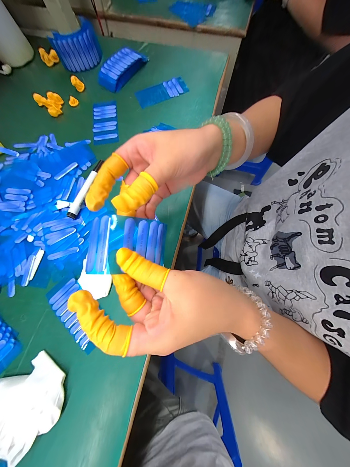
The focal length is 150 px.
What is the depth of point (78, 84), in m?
0.34
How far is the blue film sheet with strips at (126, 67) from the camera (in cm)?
35.0
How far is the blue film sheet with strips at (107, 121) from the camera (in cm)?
32.9
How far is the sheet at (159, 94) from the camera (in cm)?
34.6
